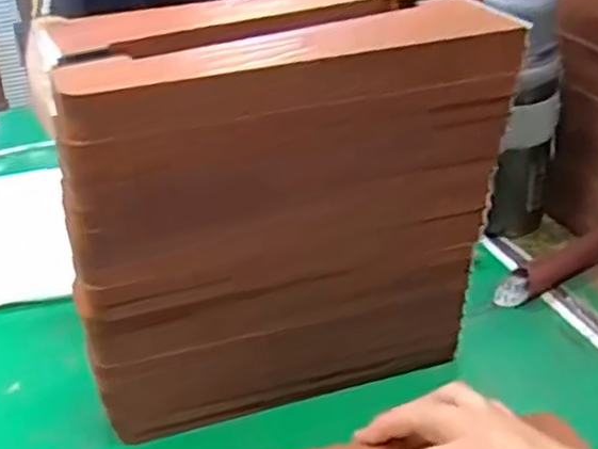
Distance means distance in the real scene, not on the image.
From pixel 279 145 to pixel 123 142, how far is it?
0.121 m

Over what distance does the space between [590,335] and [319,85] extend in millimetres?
360

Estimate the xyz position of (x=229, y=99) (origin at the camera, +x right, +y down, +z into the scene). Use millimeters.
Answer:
(-48, -86, 505)

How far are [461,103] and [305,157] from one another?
115 mm

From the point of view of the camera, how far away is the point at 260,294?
56.7 cm

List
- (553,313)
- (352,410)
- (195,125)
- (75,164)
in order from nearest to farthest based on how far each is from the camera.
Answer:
(75,164), (195,125), (352,410), (553,313)

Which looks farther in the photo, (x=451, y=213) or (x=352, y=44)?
(x=451, y=213)

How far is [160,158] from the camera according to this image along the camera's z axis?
0.491 m

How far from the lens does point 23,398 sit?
0.607m

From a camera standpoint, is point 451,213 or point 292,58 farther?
point 451,213

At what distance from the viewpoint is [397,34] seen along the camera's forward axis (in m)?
0.506

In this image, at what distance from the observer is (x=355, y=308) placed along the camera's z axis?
0.598 m

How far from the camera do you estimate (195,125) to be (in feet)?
1.634

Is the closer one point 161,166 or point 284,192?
point 161,166

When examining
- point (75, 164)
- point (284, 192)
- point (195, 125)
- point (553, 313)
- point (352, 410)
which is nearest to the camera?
point (75, 164)

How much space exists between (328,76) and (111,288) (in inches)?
8.32

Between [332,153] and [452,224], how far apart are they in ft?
0.358

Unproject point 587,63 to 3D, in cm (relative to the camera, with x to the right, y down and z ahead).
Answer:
(26.2, -14.7, 69.7)

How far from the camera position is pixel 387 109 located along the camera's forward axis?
21.00 inches

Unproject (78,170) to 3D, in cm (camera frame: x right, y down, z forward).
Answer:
(-13.9, -3.4, 45.2)

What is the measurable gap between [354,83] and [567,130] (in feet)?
1.081

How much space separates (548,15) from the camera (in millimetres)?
724

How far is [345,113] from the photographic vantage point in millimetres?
536
